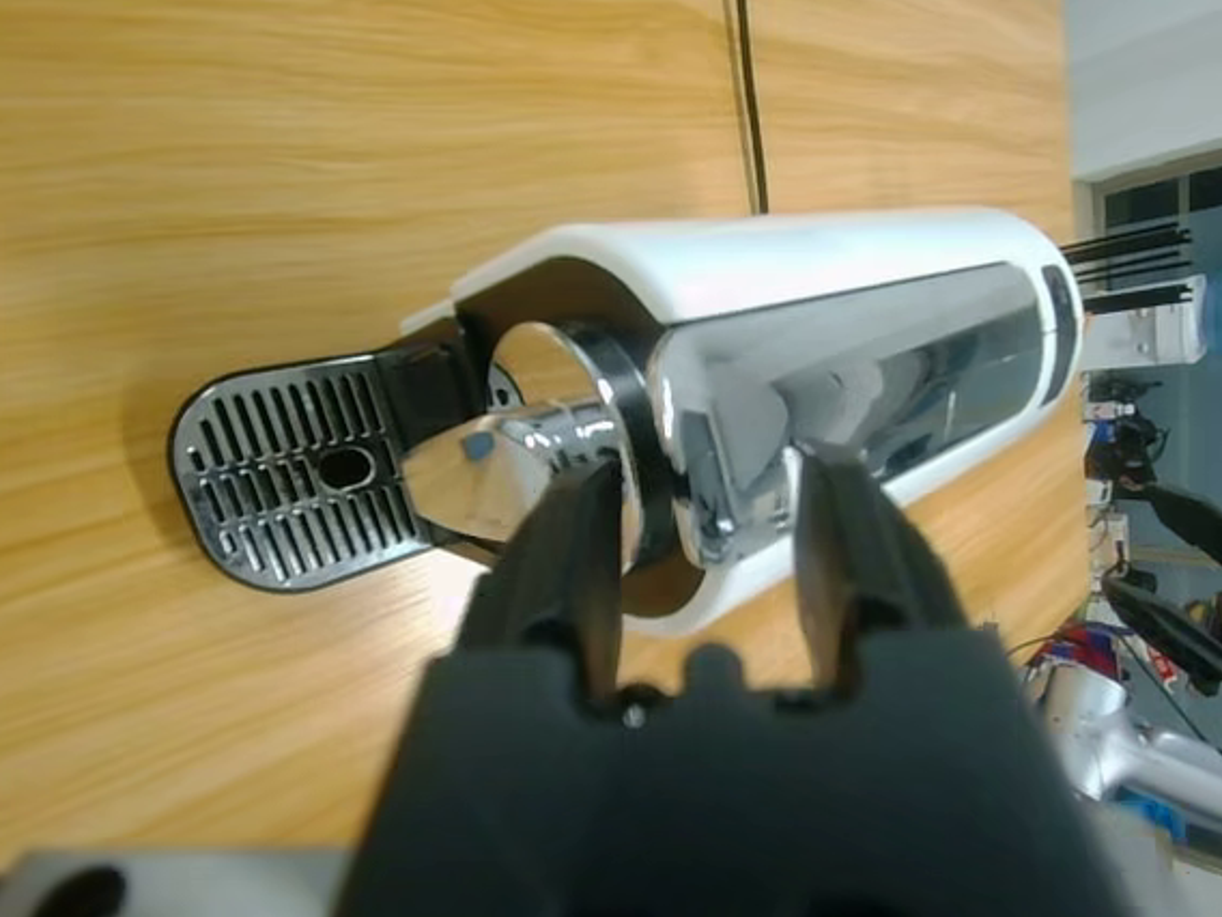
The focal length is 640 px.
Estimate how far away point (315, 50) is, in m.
0.254
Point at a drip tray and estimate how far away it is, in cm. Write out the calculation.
Location: (282, 453)
Edge pixels: (260, 372), (326, 583)
Apparent span = √((326 − 260)² + (583 − 372)²) = 221 px
Actual span ≈ 8.3 cm
Distance = focal length × actual span / apparent span = 640 × 8.3 / 221 = 24.0 cm
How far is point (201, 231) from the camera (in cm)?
23.5
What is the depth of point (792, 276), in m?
0.151
